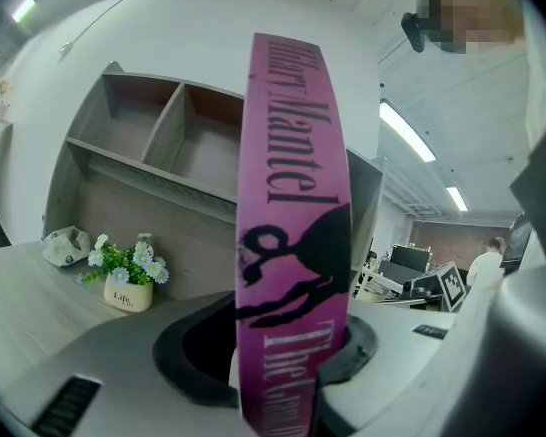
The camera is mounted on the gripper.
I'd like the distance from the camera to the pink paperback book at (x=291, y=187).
5.7 centimeters
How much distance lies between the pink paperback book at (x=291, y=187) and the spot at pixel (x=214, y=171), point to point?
40.0 centimeters
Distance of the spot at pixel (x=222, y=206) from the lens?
39.2 centimeters
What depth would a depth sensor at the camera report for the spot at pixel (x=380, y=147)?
224.3 centimeters
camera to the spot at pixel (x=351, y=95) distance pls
49.9 centimeters
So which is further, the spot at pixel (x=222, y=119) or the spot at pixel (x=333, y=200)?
the spot at pixel (x=222, y=119)
